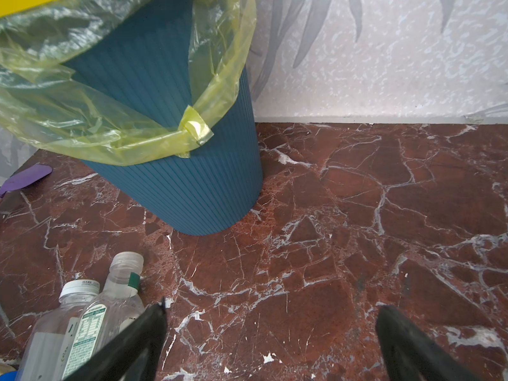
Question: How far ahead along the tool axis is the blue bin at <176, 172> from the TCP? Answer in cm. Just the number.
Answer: 14.9

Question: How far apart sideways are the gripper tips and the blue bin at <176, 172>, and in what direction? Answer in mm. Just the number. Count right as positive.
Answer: -94

